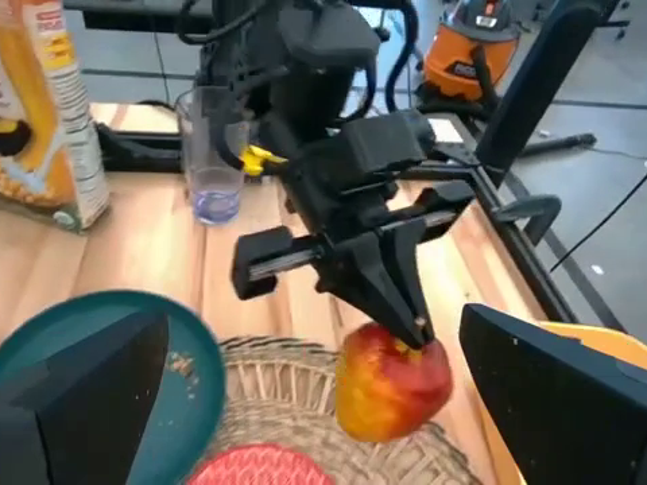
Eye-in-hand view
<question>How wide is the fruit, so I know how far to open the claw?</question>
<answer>7.1 centimeters.</answer>
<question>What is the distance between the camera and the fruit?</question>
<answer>26.4 centimeters.</answer>
